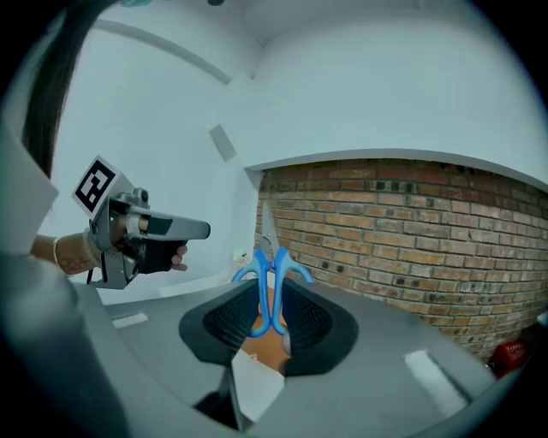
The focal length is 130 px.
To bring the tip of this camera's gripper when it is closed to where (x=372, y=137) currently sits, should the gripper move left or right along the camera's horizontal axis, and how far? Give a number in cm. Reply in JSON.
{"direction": "right", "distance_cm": 39.0}

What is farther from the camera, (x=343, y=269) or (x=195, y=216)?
(x=195, y=216)

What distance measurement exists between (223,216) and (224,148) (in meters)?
0.452

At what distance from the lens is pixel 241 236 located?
83.9 centimetres

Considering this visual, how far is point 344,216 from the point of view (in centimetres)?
57.6

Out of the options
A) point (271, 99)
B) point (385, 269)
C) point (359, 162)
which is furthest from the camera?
point (271, 99)

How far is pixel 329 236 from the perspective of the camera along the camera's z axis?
2.017 ft

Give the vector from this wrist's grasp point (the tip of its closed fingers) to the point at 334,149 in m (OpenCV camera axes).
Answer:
(0.259, -0.339, 0.368)

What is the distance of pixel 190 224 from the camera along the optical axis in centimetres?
14.6

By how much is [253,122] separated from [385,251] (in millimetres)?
1042

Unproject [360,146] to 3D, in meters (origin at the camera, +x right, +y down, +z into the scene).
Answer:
(0.340, -0.278, 0.412)

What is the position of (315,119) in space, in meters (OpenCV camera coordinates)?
(0.199, -0.474, 0.517)

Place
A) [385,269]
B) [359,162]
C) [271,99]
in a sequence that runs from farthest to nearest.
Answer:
1. [271,99]
2. [359,162]
3. [385,269]

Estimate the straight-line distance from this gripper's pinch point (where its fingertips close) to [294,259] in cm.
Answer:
65.4

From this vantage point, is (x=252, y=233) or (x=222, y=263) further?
(x=252, y=233)

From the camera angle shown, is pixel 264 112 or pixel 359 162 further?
pixel 264 112

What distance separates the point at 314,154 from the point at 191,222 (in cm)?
56.0

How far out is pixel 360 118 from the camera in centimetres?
40.3

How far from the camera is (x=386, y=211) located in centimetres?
46.4

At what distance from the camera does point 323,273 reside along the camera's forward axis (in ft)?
2.023

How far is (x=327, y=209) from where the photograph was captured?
62.7cm

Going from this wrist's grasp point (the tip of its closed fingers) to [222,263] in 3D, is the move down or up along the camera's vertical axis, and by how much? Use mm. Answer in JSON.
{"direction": "down", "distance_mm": 237}

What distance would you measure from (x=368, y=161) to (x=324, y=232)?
16.45 inches

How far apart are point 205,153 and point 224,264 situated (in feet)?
2.326

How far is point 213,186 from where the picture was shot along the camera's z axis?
0.763 m

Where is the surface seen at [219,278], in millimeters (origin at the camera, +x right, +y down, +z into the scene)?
(-299, 335, 632)

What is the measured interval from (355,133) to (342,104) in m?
0.179
